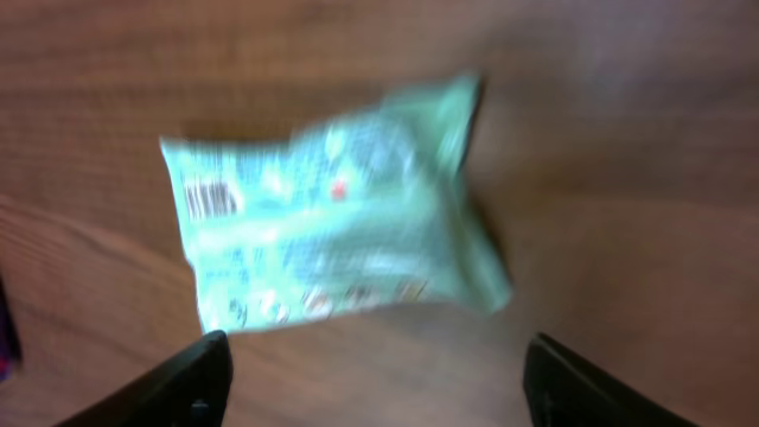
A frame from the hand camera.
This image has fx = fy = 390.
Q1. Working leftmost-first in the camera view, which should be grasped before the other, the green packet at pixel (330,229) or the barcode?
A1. the barcode

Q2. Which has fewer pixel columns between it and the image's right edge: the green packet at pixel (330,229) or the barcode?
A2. the green packet

